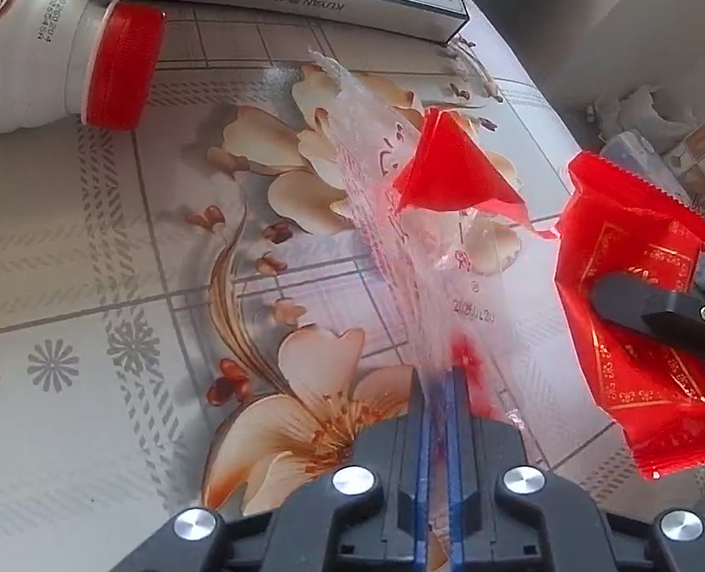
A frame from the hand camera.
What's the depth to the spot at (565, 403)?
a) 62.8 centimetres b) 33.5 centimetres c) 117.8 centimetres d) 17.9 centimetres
d)
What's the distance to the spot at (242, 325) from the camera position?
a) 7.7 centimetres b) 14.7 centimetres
b)
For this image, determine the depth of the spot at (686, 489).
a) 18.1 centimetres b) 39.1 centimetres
a)
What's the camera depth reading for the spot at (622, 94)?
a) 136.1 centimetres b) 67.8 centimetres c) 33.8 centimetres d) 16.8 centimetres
a)
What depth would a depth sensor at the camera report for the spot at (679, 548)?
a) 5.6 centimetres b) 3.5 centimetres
a)
